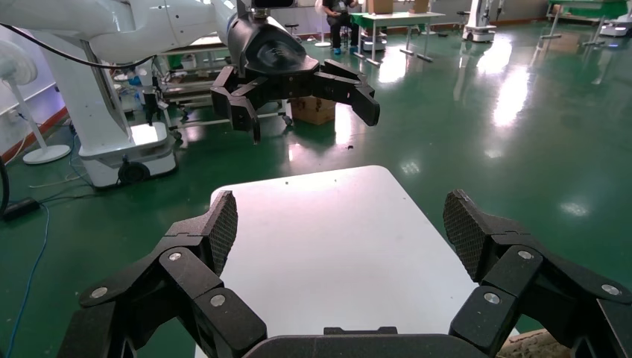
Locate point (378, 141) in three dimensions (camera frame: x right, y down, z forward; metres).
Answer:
(0.485, -0.333, 2.625)

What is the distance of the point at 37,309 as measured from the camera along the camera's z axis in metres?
1.44

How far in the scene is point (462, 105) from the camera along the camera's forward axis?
315.0 centimetres

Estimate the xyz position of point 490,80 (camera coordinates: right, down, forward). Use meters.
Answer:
(2.006, -1.191, 3.752)

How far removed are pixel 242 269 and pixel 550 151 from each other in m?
2.57

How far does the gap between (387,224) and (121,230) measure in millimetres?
1697

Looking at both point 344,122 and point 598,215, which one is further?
point 344,122

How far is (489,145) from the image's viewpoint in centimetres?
248.8

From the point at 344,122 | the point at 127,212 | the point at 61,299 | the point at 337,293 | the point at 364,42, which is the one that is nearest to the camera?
the point at 337,293

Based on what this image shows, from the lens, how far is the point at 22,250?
1742 mm

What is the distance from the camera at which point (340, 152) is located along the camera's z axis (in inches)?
98.30

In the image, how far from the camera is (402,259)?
0.68 metres

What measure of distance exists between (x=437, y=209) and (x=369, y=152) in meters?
0.76

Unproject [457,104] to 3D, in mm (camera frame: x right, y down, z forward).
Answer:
(1365, -764, 3179)

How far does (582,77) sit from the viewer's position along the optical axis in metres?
3.70

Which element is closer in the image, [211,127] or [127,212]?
[127,212]

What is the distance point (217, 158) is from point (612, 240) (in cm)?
247.2

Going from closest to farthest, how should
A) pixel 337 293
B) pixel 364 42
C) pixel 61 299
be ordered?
pixel 337 293 → pixel 61 299 → pixel 364 42

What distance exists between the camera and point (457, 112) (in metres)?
3.02

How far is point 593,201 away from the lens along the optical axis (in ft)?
6.21

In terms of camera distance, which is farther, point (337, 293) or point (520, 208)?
point (520, 208)

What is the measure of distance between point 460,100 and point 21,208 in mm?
3660

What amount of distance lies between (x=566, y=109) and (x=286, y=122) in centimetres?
259.3
